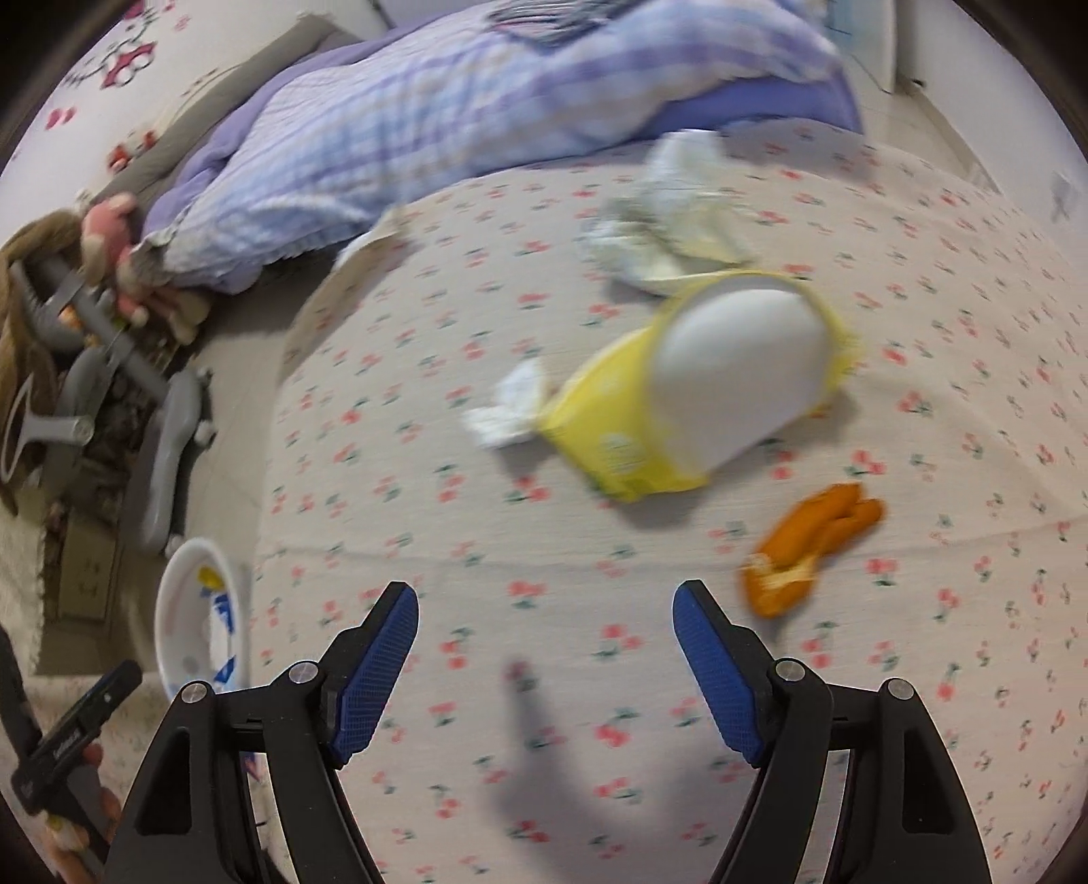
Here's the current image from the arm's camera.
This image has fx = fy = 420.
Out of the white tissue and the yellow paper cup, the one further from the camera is the white tissue.
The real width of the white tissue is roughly 0.040 meters.
